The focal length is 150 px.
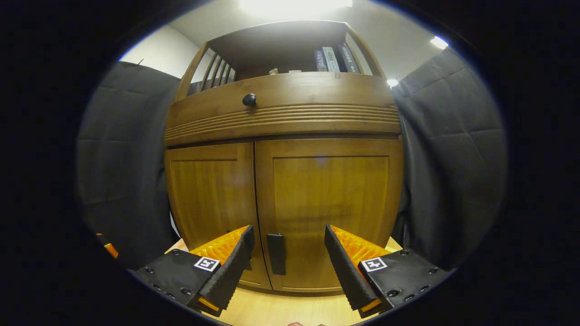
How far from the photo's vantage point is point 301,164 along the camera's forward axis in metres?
0.230

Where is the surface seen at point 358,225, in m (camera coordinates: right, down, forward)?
(0.123, 0.121, 0.224)

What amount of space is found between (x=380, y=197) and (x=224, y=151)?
0.298 meters

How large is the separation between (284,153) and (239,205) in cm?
13.8

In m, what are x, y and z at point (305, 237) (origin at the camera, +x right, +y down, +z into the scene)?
(0.027, 0.149, 0.239)

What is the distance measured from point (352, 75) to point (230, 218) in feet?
1.299

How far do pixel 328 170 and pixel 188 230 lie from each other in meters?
0.383

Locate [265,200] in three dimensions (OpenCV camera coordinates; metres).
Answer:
(-0.043, 0.066, 0.242)

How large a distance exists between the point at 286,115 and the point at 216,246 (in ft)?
0.745

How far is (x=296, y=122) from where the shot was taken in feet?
0.749

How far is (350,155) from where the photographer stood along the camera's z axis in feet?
0.717

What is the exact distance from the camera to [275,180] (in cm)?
23.7

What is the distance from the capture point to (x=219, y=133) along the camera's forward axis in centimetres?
24.9

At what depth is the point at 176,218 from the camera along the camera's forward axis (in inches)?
11.06

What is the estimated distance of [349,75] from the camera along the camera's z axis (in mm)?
206

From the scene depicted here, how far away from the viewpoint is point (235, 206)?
0.250 m

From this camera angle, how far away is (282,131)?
23.2 cm

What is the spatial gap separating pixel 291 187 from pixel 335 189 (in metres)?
0.073
